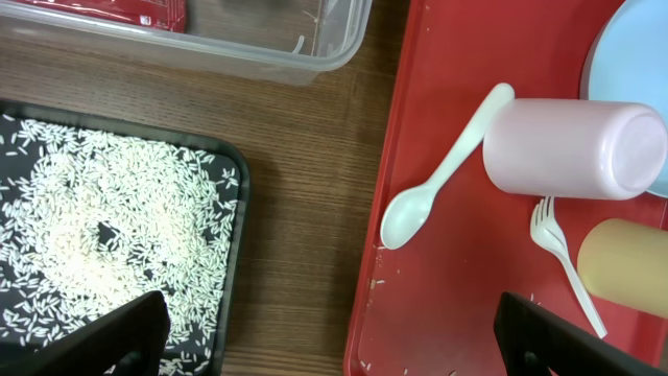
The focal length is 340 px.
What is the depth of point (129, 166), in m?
0.225
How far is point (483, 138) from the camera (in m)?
0.268
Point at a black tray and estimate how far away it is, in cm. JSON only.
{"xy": [19, 110], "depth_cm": 21.0}
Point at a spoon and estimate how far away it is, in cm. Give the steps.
Position in the image: (409, 208)
Edges: (383, 243), (503, 84)
Apparent size = √((503 - 383)² + (243 - 84)²) = 199 px
Real size ≈ 15.6 cm
Distance = focal length × real size / apparent size = 340 × 15.6 / 199 = 26.7 cm
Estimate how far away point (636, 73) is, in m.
0.293
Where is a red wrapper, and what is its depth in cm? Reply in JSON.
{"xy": [168, 17], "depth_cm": 22.3}
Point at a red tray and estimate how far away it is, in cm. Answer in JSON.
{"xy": [481, 43], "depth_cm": 26.6}
